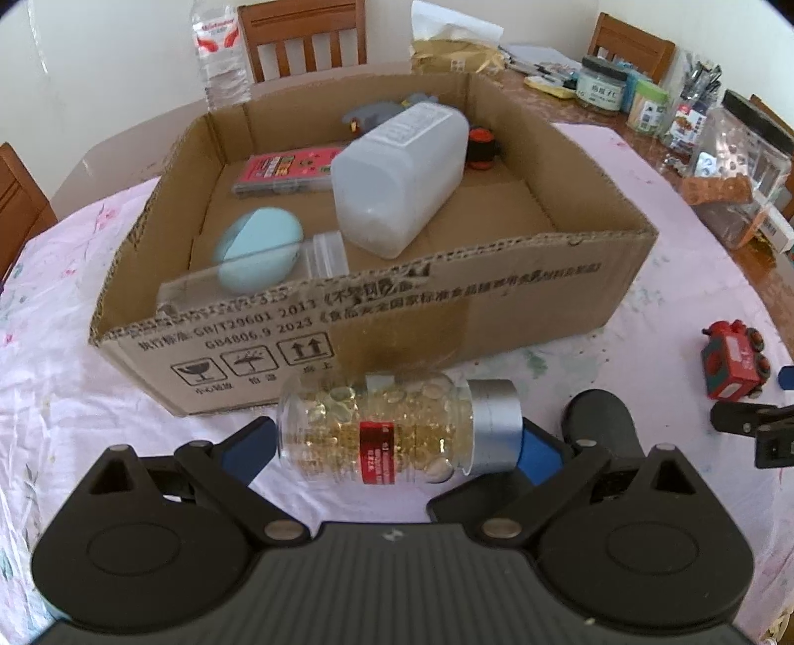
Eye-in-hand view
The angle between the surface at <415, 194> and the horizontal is 89°.
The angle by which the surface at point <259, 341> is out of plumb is 0°.
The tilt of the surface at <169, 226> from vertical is 2°.
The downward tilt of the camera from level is 55°.
